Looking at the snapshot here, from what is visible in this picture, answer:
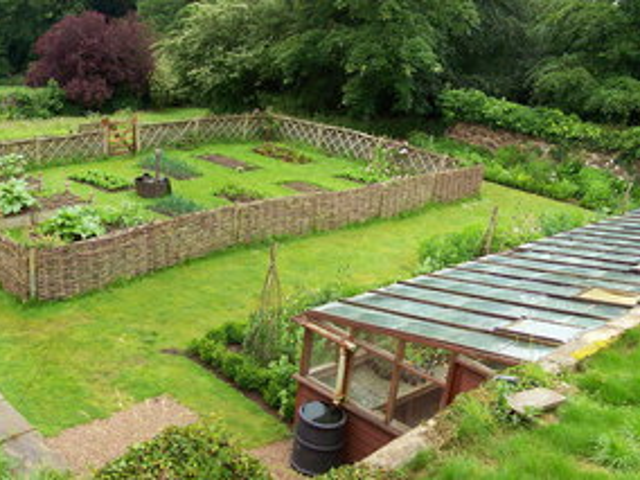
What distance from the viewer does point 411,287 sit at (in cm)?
928

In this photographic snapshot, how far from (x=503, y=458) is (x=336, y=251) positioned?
11.2 m

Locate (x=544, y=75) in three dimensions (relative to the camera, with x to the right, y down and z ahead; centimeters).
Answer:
(743, -561, 2808)

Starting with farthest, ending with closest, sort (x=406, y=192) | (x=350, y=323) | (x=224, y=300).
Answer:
(x=406, y=192), (x=224, y=300), (x=350, y=323)

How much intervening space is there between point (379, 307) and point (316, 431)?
1.53 m

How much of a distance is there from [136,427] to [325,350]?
8.27 ft

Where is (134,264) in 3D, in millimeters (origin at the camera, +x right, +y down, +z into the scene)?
(-3413, 458, 13782)

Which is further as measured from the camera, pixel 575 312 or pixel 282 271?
pixel 282 271

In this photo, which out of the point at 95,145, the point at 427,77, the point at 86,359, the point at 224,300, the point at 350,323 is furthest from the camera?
the point at 427,77

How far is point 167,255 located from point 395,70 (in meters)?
14.8

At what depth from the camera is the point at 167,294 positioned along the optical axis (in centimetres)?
1355

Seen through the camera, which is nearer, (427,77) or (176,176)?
(176,176)

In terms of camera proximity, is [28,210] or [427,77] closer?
[28,210]

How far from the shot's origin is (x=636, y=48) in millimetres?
26951

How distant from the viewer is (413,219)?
19.9 metres

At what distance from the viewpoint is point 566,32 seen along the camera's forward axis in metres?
28.5

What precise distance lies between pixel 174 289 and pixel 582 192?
14059 millimetres

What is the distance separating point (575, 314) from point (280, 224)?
9.30 meters

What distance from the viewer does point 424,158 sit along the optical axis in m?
23.2

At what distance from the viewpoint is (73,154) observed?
23220 mm

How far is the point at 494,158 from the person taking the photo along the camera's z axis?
27048 millimetres

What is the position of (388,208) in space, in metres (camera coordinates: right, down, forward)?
(1.60, -0.77, 19.50)

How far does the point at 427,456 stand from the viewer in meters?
5.70
